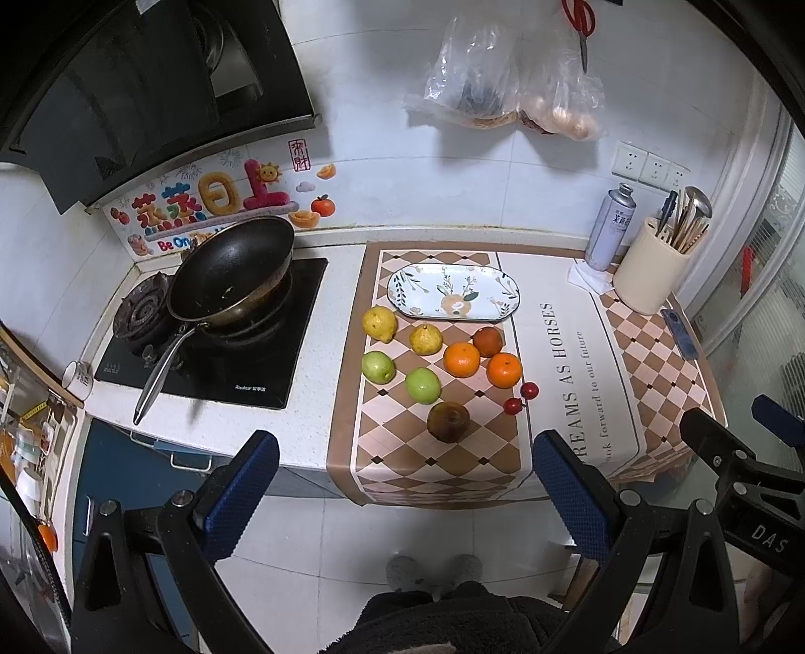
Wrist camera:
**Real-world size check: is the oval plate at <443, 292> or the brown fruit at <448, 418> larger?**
oval plate

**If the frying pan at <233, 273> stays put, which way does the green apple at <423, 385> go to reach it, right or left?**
left

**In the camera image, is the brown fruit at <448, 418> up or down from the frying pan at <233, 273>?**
down

